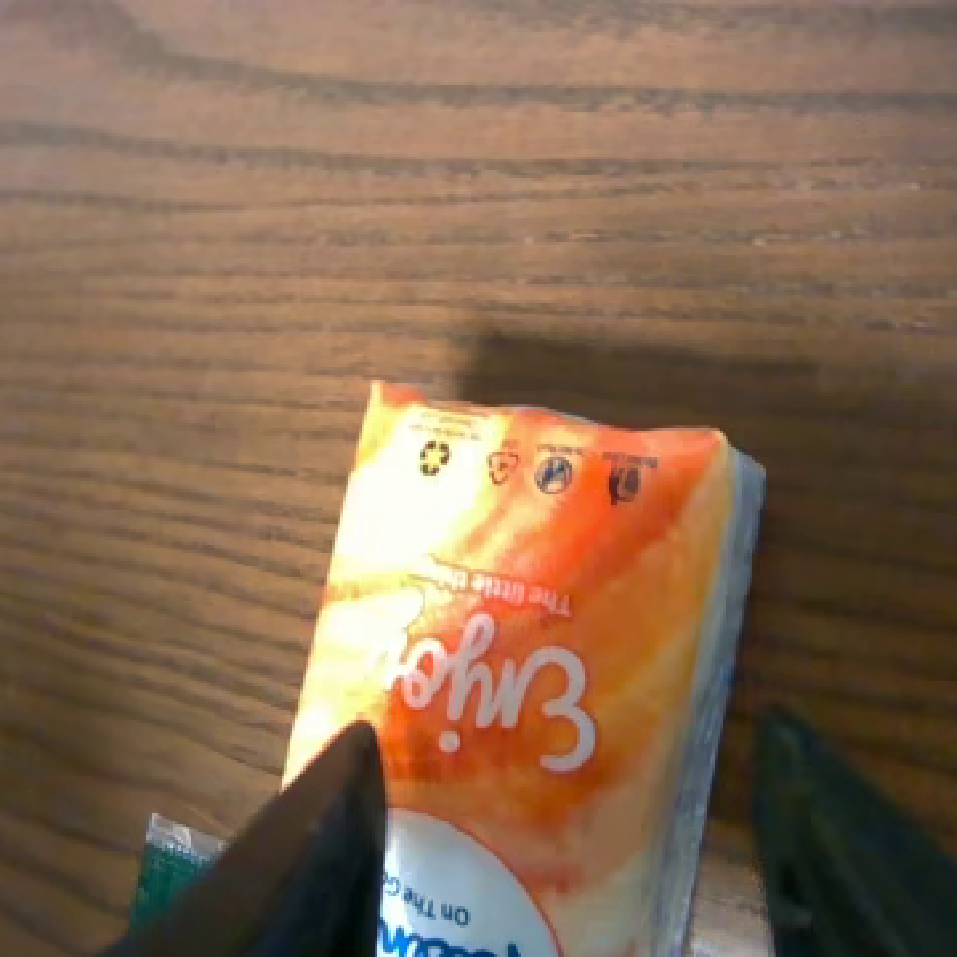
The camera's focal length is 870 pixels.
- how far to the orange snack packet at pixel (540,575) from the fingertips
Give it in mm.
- 24 millimeters away.
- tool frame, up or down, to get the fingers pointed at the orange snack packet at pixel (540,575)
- Shift up.
